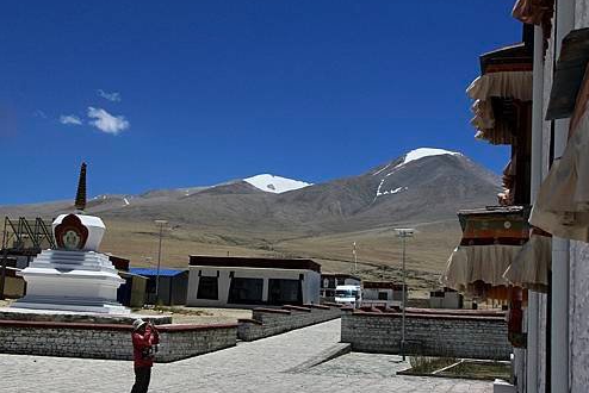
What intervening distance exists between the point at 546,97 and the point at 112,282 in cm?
2047

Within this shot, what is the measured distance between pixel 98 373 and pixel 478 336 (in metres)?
14.2

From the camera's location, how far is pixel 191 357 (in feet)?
76.4

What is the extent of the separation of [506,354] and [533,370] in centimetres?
1984

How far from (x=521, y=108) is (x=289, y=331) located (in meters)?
22.8

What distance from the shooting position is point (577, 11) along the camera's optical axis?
5473 millimetres

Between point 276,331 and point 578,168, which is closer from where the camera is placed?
point 578,168

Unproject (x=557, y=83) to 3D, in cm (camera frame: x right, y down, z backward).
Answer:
(110, -47, -352)

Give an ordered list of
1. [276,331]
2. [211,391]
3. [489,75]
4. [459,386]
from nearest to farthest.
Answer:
[489,75] → [211,391] → [459,386] → [276,331]

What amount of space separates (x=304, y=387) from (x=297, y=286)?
96.2 feet

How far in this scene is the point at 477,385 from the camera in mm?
20794

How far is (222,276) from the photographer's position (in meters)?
48.3

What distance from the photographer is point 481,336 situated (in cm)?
2831

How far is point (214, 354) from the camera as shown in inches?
971

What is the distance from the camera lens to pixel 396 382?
2052cm

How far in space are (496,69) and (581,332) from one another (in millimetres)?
6662

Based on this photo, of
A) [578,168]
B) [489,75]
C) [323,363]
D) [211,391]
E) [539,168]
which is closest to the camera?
[578,168]

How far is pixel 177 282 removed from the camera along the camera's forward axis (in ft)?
163

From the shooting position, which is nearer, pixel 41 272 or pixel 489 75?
pixel 489 75

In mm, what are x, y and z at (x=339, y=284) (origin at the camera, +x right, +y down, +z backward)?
(3572, 7007, -66929)

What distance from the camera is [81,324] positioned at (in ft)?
72.0

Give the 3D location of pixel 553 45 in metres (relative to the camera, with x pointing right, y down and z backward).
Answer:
(2.14, -1.25, -6.92)

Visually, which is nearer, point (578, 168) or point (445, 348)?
point (578, 168)
